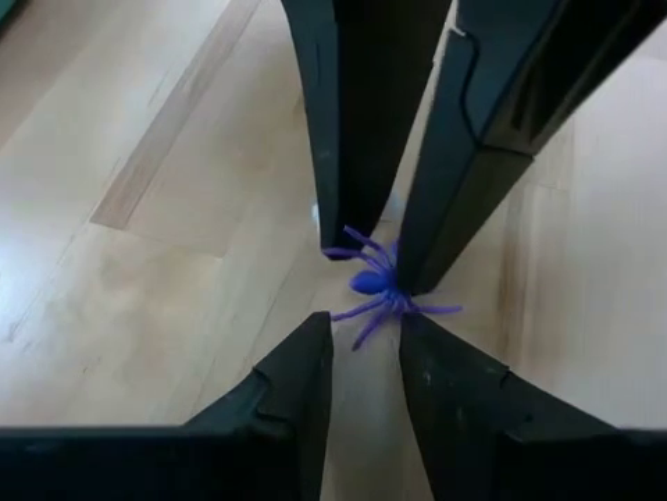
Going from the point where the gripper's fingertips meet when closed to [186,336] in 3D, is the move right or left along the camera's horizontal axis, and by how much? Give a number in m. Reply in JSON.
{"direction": "left", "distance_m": 0.044}

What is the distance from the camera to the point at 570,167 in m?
0.13

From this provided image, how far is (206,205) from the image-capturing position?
127mm

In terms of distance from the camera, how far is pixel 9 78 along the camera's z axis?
154 millimetres

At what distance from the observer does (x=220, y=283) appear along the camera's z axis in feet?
0.38

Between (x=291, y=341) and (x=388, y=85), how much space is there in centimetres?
6.0

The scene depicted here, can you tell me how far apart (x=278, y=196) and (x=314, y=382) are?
0.220ft

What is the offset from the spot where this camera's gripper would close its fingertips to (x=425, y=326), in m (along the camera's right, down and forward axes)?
(0.011, -0.004, -0.012)

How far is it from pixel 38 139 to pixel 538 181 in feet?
0.50

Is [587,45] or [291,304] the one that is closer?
[587,45]

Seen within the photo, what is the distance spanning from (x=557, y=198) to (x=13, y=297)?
0.15m

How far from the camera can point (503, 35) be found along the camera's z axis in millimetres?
66

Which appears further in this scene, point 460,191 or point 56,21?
point 56,21

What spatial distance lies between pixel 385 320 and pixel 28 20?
6.90 inches

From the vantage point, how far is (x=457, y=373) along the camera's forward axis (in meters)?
0.07

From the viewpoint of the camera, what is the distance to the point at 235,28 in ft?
0.53

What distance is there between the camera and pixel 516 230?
0.392ft

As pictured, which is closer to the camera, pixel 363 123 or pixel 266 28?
pixel 363 123

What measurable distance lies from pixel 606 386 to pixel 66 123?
0.17m

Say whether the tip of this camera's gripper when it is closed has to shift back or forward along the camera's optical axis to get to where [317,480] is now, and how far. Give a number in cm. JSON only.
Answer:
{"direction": "back", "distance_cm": 2.8}

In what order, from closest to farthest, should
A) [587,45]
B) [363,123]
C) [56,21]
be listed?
[587,45] → [363,123] → [56,21]

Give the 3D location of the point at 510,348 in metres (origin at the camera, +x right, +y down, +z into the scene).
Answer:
(0.041, 0.023, 0.105)

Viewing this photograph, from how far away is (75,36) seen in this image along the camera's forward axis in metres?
0.16

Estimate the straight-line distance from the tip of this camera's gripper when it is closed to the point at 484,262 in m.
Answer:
0.04

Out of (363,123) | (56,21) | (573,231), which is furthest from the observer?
(56,21)

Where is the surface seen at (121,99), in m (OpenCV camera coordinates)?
(-0.070, -0.050, 0.147)

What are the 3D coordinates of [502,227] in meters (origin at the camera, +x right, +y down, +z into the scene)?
(0.045, -0.006, 0.120)
